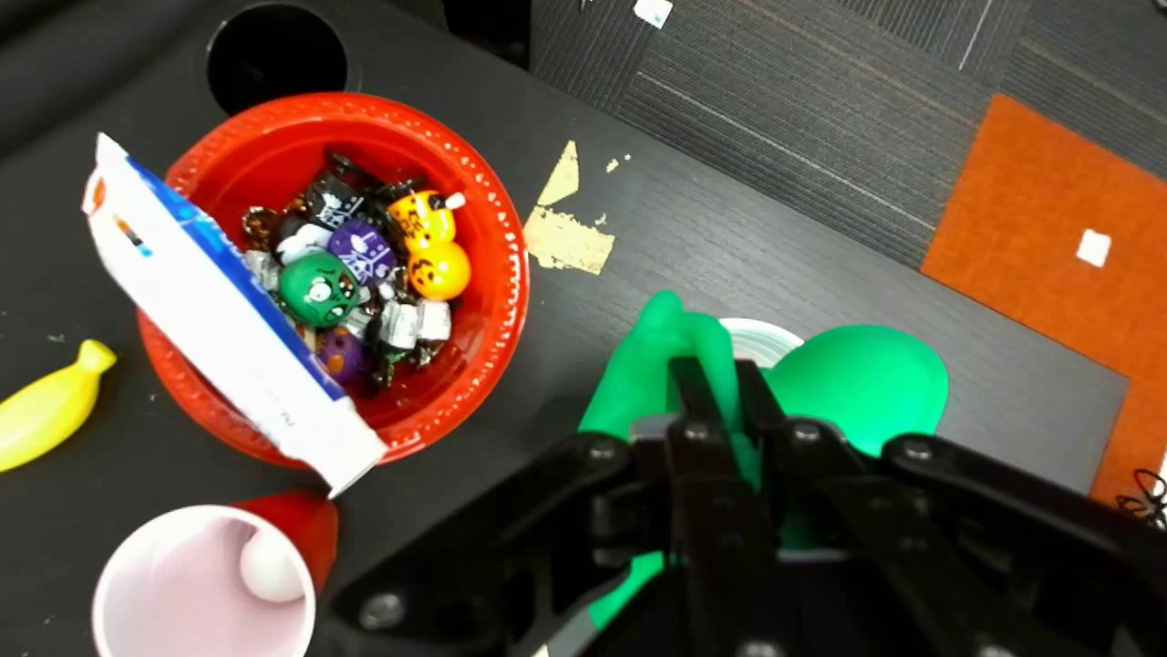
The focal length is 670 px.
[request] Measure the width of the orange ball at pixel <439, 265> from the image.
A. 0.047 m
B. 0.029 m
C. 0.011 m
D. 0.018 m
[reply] B
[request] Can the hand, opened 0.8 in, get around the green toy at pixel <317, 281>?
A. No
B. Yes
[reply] A
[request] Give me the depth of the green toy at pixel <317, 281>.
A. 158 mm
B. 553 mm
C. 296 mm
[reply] C
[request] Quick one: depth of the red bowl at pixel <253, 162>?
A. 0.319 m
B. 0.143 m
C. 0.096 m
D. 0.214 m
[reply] A
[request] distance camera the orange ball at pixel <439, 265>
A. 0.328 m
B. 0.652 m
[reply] A
